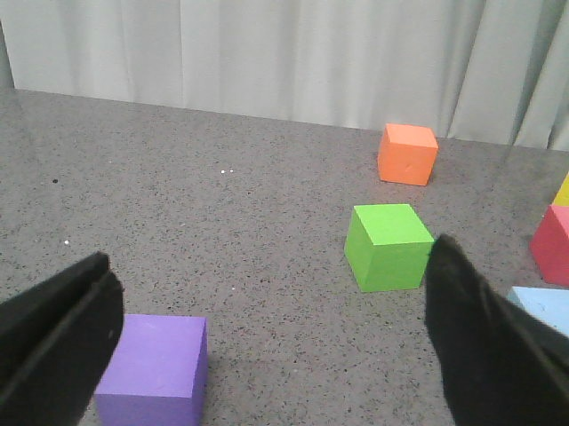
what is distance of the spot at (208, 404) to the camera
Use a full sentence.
The photo places the spot at (208, 404) at a depth of 13 inches.
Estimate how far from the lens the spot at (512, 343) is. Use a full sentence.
Looking through the camera, the spot at (512, 343) is about 3 inches away.
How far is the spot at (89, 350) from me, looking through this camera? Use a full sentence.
Relative to the camera, the spot at (89, 350) sits at a depth of 3 inches.
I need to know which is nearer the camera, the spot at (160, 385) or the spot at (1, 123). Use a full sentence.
Between the spot at (160, 385) and the spot at (1, 123), the lens is nearest to the spot at (160, 385).
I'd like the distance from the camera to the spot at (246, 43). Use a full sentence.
The depth of the spot at (246, 43) is 26 inches.
